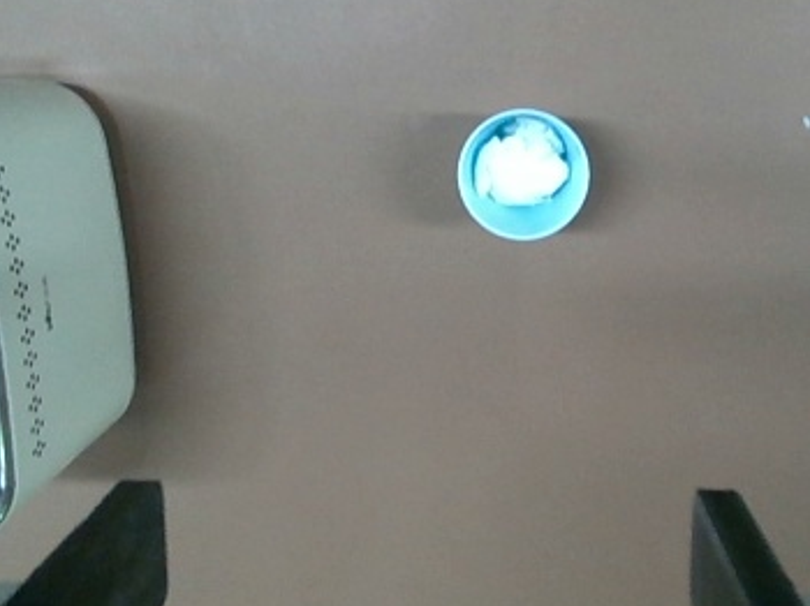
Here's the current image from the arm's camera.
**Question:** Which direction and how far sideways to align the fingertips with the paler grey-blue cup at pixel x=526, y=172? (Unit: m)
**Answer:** Right: 0.035 metres.

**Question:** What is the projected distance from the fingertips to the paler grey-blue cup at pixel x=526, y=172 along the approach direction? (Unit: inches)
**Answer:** About 16.1 inches.

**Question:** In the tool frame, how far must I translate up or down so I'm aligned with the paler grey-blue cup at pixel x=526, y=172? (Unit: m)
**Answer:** Up: 0.044 metres.

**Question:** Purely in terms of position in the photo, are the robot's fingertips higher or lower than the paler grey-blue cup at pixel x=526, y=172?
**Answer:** Lower.

